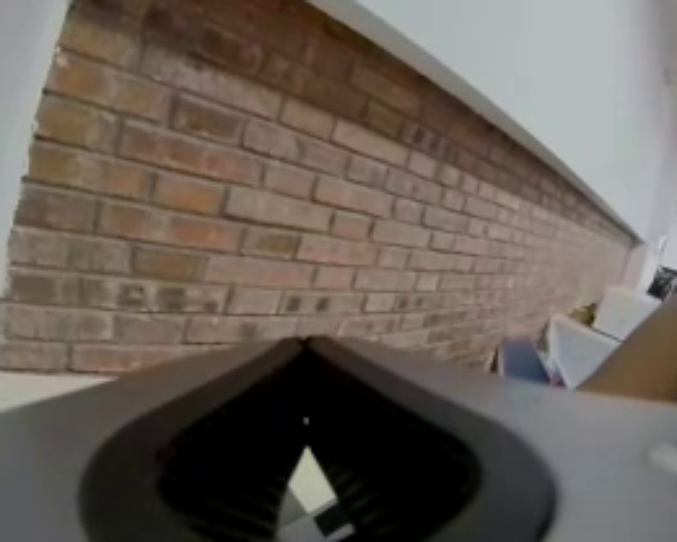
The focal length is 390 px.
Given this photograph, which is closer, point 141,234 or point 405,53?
point 141,234

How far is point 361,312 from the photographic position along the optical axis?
95.7cm

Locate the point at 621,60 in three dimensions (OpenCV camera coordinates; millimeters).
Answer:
(1268, -817, 1368)

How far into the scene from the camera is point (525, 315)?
182.5 cm

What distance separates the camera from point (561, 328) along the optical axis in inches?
82.98

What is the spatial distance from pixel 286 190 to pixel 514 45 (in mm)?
597

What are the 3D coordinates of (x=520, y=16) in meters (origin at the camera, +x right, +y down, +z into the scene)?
(0.424, -0.532, 0.713)

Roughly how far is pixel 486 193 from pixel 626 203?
1695mm

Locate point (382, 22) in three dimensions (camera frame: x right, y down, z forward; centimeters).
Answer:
(7.3, -35.1, 48.6)

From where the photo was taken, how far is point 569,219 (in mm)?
1847

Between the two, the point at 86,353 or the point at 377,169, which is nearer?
the point at 86,353

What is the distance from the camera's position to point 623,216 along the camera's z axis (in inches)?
88.07

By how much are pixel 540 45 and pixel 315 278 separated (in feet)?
2.569

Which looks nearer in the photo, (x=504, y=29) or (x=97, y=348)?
(x=97, y=348)

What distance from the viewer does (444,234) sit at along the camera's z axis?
1.074 m

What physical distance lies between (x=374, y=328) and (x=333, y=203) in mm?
391

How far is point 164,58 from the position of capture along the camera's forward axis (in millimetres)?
445

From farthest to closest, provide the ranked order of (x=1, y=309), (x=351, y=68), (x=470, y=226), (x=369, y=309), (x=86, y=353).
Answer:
(x=470, y=226) → (x=369, y=309) → (x=351, y=68) → (x=86, y=353) → (x=1, y=309)

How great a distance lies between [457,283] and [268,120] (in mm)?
849

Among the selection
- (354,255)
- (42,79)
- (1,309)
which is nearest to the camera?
(42,79)

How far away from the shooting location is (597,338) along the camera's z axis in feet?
6.589

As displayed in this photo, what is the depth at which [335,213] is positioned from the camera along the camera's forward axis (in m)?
0.774

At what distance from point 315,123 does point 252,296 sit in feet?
1.107
